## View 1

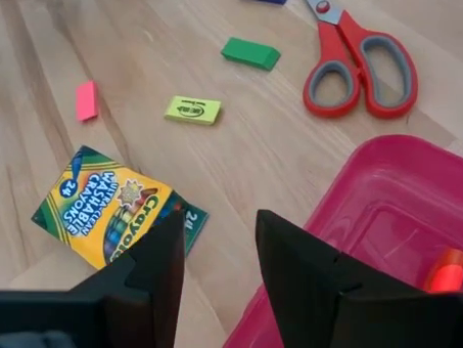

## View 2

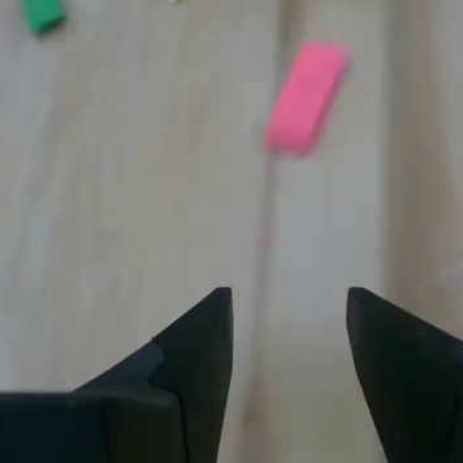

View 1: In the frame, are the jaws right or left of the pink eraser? right
